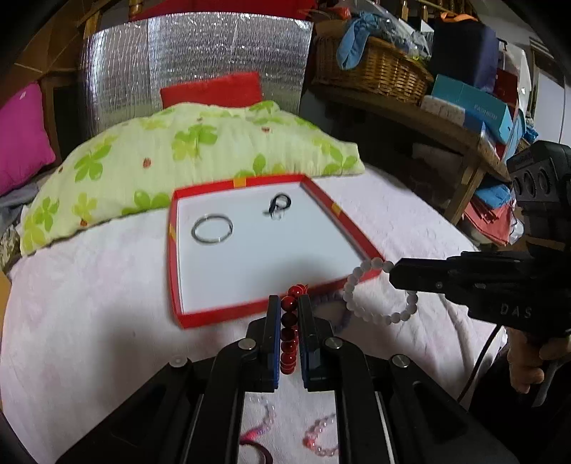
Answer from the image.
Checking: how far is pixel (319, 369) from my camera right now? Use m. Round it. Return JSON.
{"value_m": 0.07}
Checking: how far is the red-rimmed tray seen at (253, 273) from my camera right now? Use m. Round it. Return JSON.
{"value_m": 0.27}
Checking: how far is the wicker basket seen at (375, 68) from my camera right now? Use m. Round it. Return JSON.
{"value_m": 0.50}
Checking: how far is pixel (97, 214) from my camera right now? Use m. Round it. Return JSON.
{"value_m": 0.29}
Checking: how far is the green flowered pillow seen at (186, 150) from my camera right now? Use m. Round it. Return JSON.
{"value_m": 0.36}
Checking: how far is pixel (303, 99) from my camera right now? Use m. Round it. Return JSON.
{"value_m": 0.89}
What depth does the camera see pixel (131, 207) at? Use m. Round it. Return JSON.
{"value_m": 0.33}
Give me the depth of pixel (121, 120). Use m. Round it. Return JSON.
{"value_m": 0.62}
